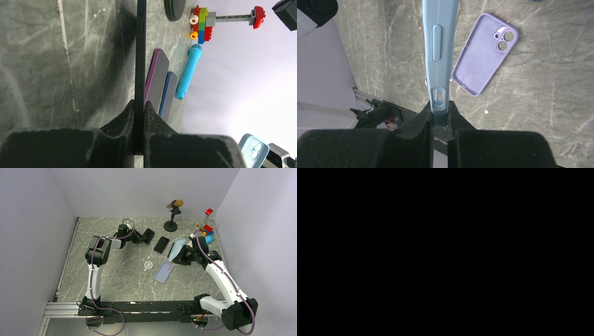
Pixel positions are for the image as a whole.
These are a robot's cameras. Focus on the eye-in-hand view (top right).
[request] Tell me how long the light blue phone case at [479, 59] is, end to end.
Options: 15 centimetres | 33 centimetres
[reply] 15 centimetres
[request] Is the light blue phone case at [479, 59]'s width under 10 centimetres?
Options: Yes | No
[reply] Yes
